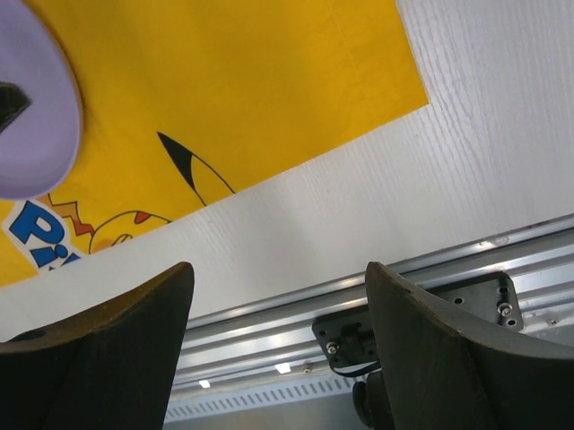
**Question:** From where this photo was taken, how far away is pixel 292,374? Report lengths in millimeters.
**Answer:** 424 millimeters.

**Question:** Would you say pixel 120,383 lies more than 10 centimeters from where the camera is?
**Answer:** No.

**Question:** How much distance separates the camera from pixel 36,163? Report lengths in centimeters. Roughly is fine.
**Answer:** 34 centimeters.

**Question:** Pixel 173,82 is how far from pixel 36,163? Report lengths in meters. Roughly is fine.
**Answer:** 0.17 meters.

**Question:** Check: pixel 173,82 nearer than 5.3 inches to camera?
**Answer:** No.

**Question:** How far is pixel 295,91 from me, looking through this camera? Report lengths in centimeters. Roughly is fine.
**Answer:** 28 centimeters.

